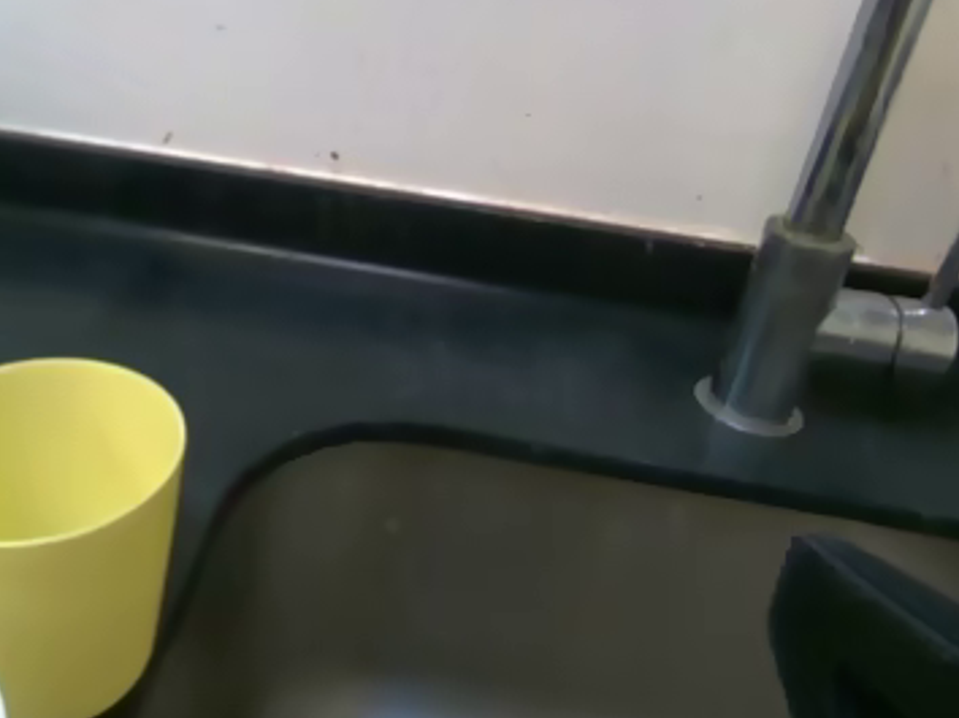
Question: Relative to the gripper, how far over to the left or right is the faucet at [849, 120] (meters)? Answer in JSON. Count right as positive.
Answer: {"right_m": 0.195}

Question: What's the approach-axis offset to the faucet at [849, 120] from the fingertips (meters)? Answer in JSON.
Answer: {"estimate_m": 0.272}

